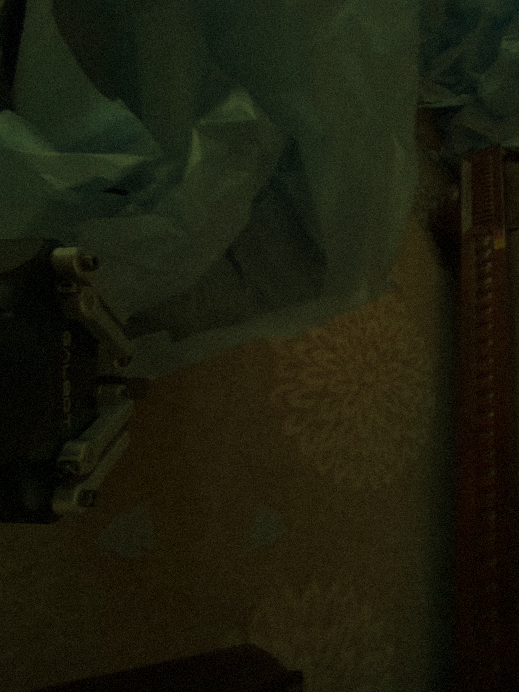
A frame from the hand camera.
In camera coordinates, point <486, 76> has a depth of 95.6 cm.
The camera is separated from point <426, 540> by 76.7 cm.
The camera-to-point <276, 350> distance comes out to 60.5 cm.
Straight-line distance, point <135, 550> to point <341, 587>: 33.4 cm.
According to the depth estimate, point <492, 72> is 95.0 cm from the camera.
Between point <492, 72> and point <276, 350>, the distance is 95.0 cm.
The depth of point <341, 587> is 60.8 cm.
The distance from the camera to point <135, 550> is 42.6 cm.
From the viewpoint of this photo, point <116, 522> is 41.8 cm away.
